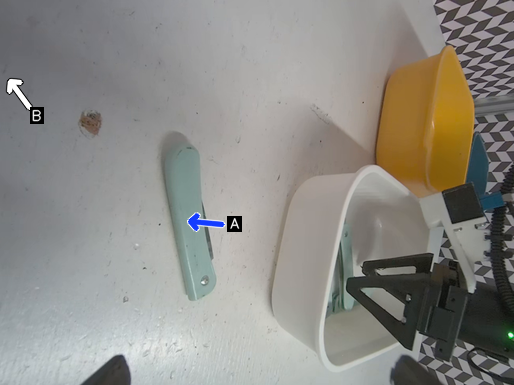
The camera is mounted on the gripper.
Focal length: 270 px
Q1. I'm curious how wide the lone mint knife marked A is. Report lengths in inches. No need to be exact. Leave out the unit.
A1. 1

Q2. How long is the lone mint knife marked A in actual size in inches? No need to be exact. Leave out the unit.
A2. 4

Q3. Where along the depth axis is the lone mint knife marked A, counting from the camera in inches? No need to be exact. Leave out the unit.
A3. 7

